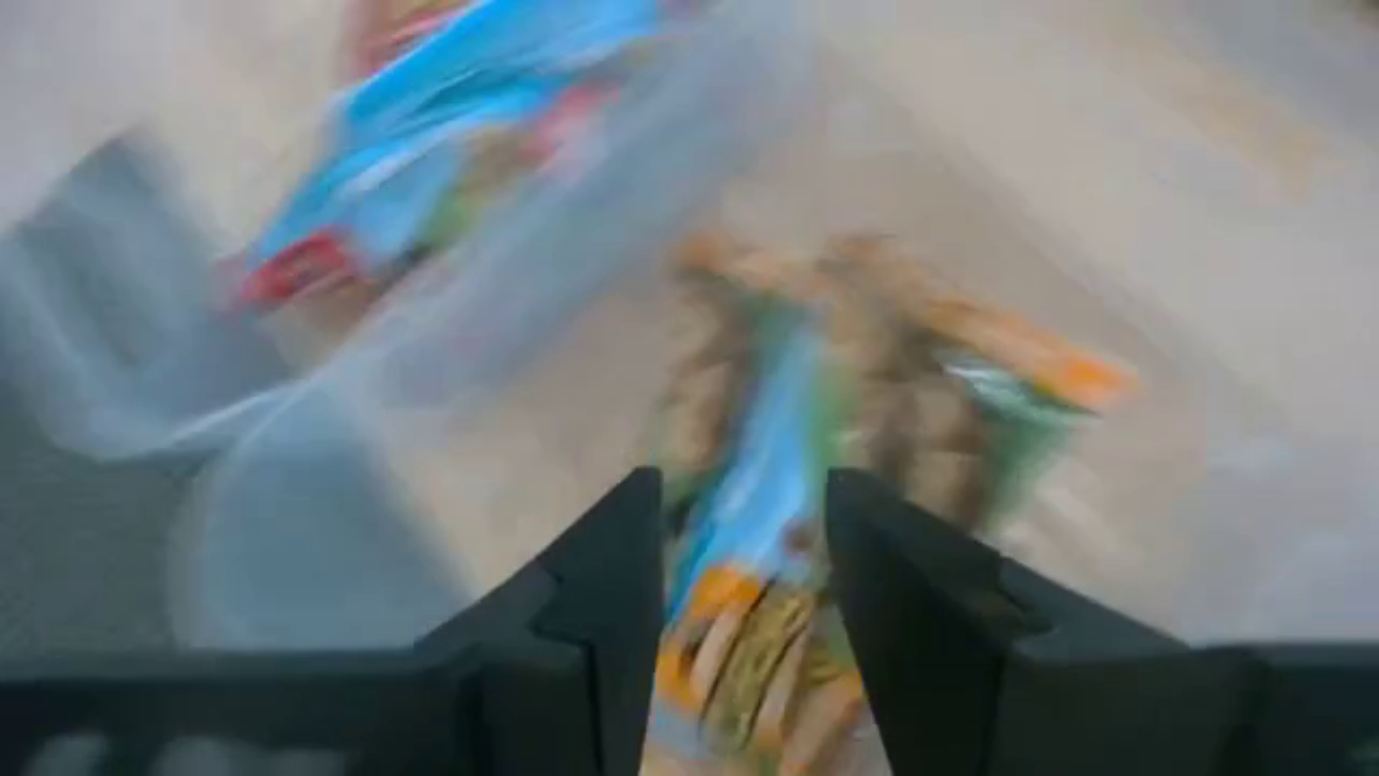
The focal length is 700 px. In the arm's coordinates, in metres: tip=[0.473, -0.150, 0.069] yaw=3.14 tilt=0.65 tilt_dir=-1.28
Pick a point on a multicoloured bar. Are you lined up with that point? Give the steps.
Multicoloured bar: pixel (742, 537)
Going straight down, the gripper lands at: (783, 522)
Gap right in the image ≈ -0.010 m
Gap up in the image ≈ -0.004 m
Image right, in the arm's axes = (cos(yaw), sin(yaw)) = (cos(3.14), sin(3.14)) = (-1.000, 0.002)
Image up, in the arm's axes = (-sin(yaw), cos(yaw)) = (-0.002, -1.000)
Move = gap right * image right + gap up * image up = -0.010 * (-1.000, 0.002) + (-0.004) * (-0.002, -1.000) = (0.010, 0.004) m
Target = tip + move = (0.473, -0.150) + (0.010, 0.004) = (0.483, -0.146) m
Length of the move = sqrt(0.010^2 + 0.004^2) = 0.011 m
Lined up (within 0.02 m)? 0.011 < 0.02, so yes
